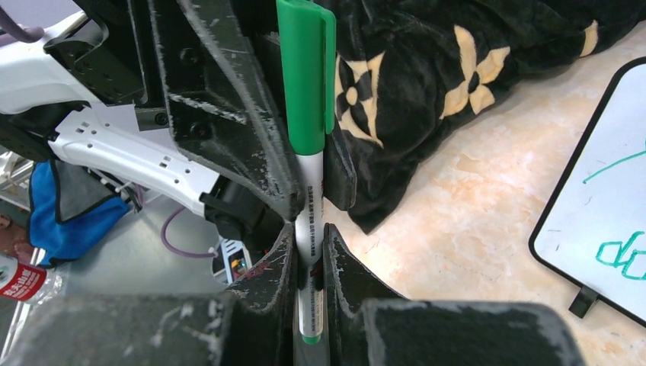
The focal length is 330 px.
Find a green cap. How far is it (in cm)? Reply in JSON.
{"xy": [305, 20], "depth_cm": 7.9}
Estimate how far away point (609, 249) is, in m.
0.299
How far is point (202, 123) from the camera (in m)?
0.137
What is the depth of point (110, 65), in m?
0.194
